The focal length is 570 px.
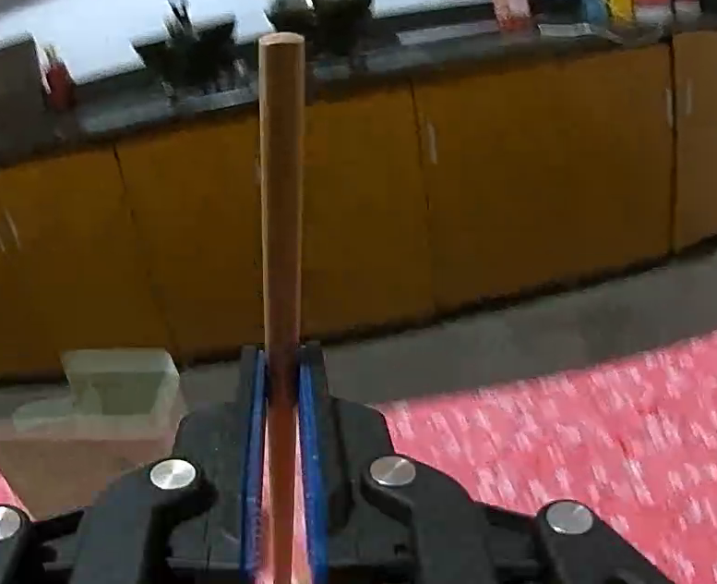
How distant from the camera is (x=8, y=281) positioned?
1.45 metres

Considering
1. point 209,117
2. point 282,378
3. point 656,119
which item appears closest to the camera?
point 282,378

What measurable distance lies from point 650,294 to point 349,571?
1821 mm

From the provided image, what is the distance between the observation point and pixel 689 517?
12.91 inches

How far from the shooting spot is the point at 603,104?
141.9 cm

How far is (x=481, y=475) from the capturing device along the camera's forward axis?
407 mm

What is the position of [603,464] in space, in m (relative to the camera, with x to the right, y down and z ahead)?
(0.188, 0.134, 0.392)

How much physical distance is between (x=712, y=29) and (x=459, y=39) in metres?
0.82

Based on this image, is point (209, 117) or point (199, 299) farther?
point (199, 299)

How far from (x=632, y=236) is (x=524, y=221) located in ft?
1.30

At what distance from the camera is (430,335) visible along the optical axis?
1665mm

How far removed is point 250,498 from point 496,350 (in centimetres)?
153.4

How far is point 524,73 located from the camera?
1.36m

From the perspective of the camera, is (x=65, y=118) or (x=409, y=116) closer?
(x=409, y=116)

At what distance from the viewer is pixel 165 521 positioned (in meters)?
0.07

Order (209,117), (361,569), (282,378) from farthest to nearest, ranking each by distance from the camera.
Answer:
1. (209,117)
2. (282,378)
3. (361,569)

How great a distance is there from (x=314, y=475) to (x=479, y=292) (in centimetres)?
160.6

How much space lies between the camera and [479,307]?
1750mm

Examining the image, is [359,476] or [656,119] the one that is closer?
[359,476]

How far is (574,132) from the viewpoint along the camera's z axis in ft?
4.75

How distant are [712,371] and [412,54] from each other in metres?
1.21

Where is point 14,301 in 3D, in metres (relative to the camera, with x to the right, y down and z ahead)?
(-1.018, 0.055, 1.481)

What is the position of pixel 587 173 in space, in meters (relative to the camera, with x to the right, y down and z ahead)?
(0.660, -0.317, 1.510)
